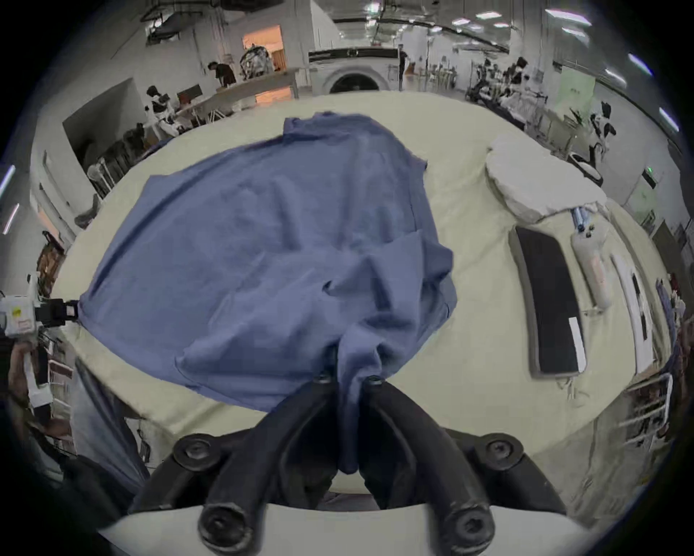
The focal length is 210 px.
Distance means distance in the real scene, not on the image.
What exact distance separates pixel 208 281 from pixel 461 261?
0.838 feet

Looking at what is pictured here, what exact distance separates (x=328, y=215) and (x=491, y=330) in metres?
0.197

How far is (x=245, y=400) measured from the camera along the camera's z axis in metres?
0.110

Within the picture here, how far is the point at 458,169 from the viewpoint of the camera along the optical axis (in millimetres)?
248

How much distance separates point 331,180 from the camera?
252mm

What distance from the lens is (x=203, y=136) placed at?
541 mm

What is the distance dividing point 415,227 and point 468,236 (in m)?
0.058

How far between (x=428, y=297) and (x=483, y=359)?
0.069m

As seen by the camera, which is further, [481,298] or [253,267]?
[253,267]

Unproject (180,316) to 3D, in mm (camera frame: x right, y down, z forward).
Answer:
(-173, 39, 166)

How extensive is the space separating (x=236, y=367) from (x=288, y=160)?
311 millimetres

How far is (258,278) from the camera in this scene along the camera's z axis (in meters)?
0.172

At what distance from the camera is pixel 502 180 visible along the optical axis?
8.33 inches

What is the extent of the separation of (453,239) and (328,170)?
0.633 ft

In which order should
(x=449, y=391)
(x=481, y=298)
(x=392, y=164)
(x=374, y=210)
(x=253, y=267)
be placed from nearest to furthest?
(x=449, y=391)
(x=481, y=298)
(x=253, y=267)
(x=374, y=210)
(x=392, y=164)

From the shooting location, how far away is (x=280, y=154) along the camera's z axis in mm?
312

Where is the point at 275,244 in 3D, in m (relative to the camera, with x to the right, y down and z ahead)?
(-0.075, -0.036, 0.207)

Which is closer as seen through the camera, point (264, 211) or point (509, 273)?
point (509, 273)

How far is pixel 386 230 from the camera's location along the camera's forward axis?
0.646 feet

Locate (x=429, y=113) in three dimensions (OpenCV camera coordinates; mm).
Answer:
(226, -448, 414)

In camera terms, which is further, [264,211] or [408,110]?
[408,110]

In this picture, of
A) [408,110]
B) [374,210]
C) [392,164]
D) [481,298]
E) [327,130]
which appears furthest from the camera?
[408,110]

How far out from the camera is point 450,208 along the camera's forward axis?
20.8 centimetres
